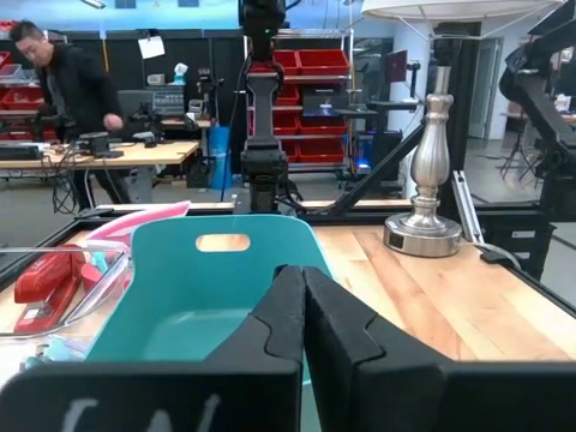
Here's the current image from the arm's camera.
### Estimate depth: the surface at (x=208, y=305). Use meters.
The depth is 0.46 meters.

### The surface at (x=88, y=151) is how far from the camera (meters)?
Its depth is about 2.13 meters.

### is the surface at (x=439, y=163) closer than 0.3 meters to the camera
no

